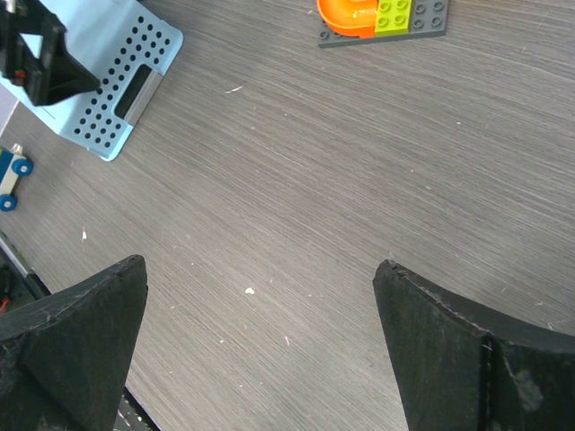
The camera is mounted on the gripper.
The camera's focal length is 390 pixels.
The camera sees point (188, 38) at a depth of 520 mm.
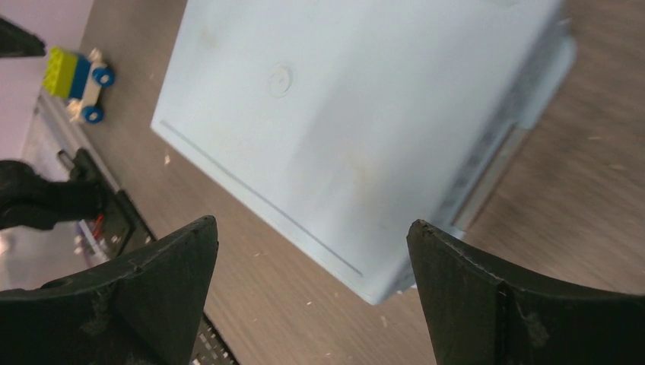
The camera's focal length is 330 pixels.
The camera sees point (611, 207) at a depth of 201 mm.
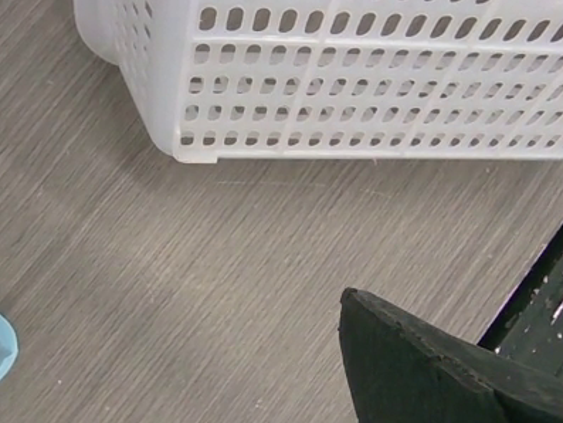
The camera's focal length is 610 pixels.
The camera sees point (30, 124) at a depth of 331 mm.
